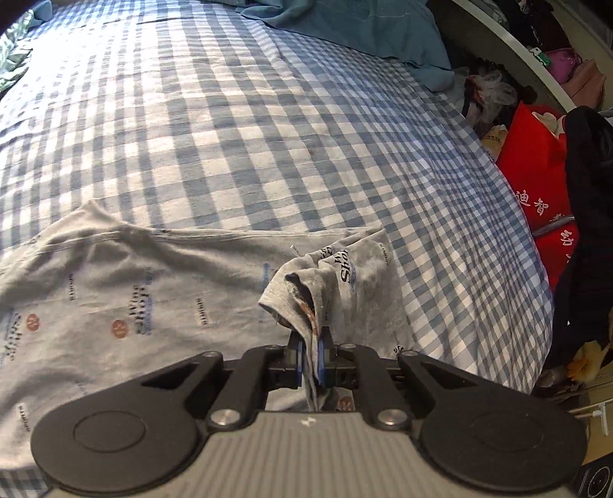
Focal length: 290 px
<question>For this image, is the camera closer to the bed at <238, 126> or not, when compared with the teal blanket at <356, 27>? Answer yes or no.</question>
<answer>yes</answer>
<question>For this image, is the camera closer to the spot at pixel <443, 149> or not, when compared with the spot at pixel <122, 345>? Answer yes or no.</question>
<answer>no</answer>
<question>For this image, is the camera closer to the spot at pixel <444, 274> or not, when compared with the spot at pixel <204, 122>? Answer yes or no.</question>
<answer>no</answer>
